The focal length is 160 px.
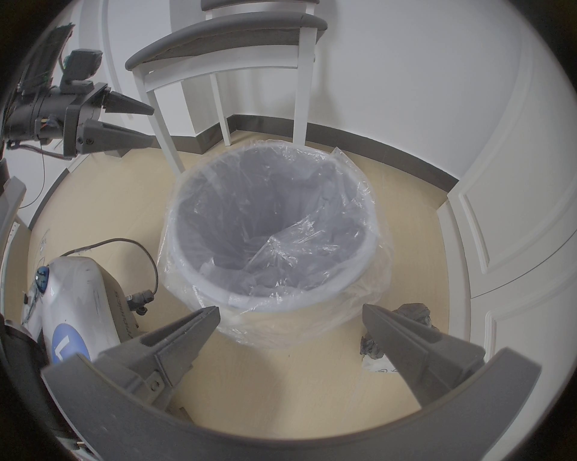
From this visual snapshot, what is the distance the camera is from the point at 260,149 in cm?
22.4

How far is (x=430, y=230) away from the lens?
0.447 meters

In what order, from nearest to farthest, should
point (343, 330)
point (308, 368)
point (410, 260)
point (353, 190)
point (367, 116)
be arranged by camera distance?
point (353, 190) < point (308, 368) < point (343, 330) < point (410, 260) < point (367, 116)

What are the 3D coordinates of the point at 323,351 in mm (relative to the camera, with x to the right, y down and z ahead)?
(72, 248, 267)

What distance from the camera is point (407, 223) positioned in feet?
1.498

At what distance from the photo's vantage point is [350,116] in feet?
1.799

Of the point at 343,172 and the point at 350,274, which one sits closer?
the point at 350,274

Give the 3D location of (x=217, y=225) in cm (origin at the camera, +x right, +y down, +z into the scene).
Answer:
(-10.8, -0.8, 22.4)

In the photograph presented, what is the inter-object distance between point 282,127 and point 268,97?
16.2 cm

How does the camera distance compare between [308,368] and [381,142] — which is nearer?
[308,368]

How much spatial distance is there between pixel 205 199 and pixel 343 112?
680 millimetres

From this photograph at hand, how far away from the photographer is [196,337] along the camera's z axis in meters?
0.061

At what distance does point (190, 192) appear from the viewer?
0.170 metres

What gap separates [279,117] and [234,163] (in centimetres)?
62.6

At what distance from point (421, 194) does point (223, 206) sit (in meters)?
0.773

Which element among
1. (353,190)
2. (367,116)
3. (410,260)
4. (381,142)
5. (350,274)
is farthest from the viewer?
(381,142)

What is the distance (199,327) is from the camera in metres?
0.064

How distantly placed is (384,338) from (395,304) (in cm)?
35.8

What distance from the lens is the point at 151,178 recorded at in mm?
539

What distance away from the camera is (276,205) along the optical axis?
0.285m

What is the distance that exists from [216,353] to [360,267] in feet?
1.086

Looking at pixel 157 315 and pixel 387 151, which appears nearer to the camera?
pixel 157 315

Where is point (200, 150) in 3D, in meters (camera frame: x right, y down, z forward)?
(-0.409, -0.376, 0.618)
